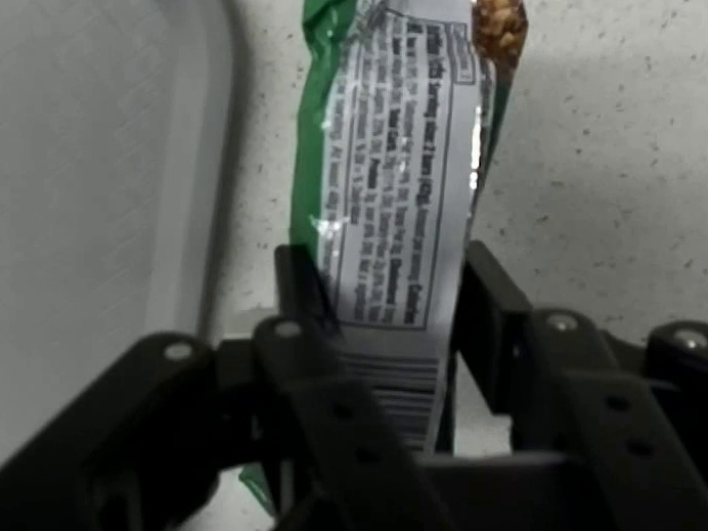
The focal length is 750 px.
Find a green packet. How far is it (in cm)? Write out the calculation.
Position in the image: (414, 34)
Opposite edges: (293, 178), (471, 212)
Size in the image = √((471 - 293)² + (212 - 178)²) = 181 px
Real size ≈ 3.6 cm
Depth = focal length × real size / size in the image = 750 × 3.6 / 181 = 14.9 cm
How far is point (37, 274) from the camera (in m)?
0.277
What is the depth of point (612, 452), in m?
0.086
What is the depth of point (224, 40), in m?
0.239
